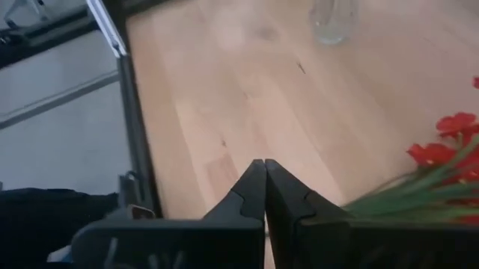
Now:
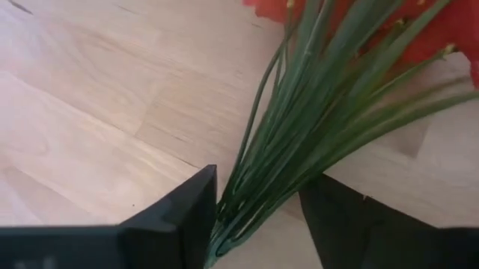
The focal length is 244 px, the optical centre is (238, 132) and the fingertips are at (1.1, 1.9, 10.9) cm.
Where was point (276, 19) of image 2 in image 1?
[416, 160]
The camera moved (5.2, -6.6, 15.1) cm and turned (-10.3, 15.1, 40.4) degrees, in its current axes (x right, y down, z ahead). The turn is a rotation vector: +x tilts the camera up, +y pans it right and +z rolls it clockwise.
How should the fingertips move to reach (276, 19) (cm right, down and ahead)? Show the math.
In image 1: (416, 160)
Lens distortion: small, but the point shifts too little to triangulate reliably
Depth ≈ 12.3 cm
Right of the camera = (x − centre x) × depth / focal length = (276 − 238) × 12.3 / 244 = 1.9 cm
Down from the camera = (y − centre y) × depth / focal length = (19 − 132) × 12.3 / 244 = -5.7 cm
Offset = (right, down, depth) − fingertips = (1.9, -5.7, 12.3) − (1.1, 1.9, 10.9) = (0.8, -7.6, 1.4) cm
Between the fingers? no
